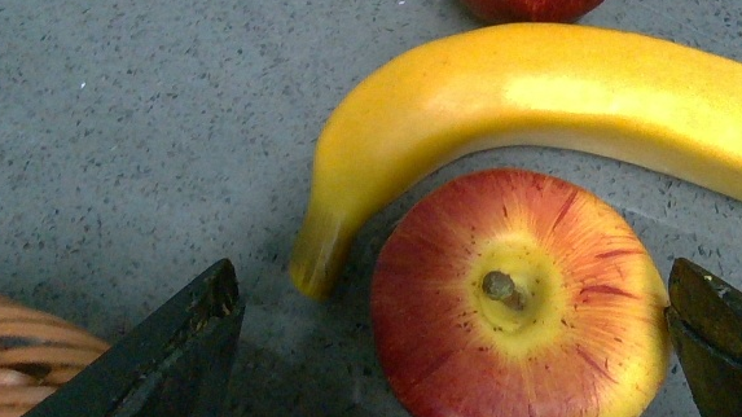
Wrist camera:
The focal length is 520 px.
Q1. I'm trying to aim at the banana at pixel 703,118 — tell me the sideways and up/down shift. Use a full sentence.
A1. The sideways and vertical offset from the gripper's axis to the banana at pixel 703,118 is 8.0 cm right and 0.5 cm up.

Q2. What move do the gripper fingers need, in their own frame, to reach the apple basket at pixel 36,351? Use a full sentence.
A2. Measured from the fingertips in the gripper frame, the apple basket at pixel 36,351 lies 8.5 cm left, 2.0 cm down and 0.4 cm back.

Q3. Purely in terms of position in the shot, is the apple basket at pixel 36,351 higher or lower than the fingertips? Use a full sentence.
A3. In the shot, the apple basket at pixel 36,351 appears lower than the fingertips.

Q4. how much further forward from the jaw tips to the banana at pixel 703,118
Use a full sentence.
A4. The banana at pixel 703,118 lies ahead of the gripper tips, along the gripper axis, by 5.6 cm.

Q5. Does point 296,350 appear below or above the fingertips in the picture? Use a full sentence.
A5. Point 296,350 appears below the fingertips in the picture.

